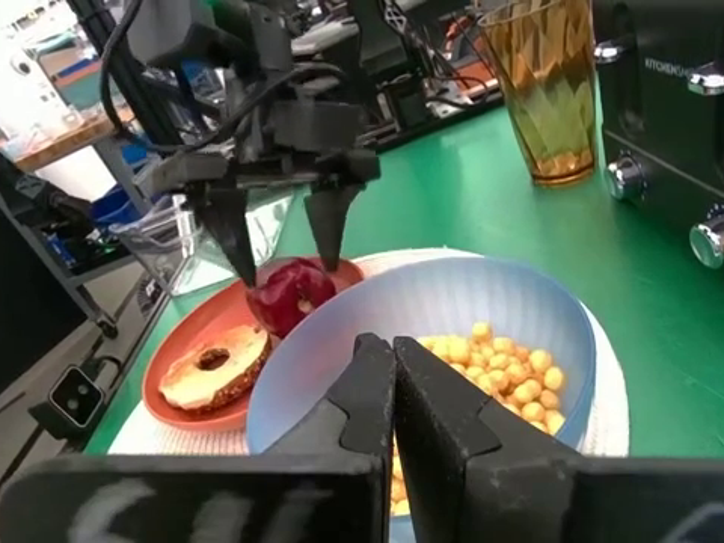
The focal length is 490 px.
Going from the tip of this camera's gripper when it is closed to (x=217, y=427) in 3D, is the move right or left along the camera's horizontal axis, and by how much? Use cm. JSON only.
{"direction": "left", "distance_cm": 10.3}

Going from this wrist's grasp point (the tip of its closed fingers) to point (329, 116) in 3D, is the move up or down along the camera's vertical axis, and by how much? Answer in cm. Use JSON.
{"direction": "up", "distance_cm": 12.4}

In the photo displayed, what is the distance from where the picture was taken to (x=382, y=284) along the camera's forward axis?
32.3 centimetres

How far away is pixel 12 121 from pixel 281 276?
4.194m

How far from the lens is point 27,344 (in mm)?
2577

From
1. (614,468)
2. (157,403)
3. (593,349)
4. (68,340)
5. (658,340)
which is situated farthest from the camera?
(68,340)

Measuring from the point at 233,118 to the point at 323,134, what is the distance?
6.7cm

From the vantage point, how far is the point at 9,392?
7.950ft

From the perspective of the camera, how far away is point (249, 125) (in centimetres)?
36.4

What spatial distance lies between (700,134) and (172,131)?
0.681 meters

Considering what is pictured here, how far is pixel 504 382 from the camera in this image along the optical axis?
0.257 metres

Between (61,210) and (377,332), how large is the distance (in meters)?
0.761

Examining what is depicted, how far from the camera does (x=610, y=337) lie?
308mm

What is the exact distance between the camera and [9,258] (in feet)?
8.369

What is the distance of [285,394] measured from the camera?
0.910 ft

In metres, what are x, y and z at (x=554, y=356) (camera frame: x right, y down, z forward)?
(0.102, 0.045, 0.264)

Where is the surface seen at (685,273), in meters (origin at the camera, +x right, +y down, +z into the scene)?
(0.212, 0.002, 0.327)

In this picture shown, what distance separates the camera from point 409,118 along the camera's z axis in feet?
2.472

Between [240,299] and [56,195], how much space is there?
1.871 ft

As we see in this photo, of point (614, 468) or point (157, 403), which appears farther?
point (157, 403)

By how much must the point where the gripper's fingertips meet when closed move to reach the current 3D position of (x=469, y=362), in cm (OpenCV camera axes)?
(5.3, 3.2, 17.0)

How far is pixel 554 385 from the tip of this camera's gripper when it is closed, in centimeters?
17.2

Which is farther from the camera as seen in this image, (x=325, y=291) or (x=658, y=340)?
(x=325, y=291)

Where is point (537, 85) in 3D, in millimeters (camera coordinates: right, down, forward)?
(152, -161, 429)

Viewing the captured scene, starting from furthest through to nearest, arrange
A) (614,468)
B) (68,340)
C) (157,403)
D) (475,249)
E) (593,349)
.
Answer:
(68,340) > (475,249) > (157,403) > (593,349) > (614,468)

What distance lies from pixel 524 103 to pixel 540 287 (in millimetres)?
242

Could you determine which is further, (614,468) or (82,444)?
(82,444)
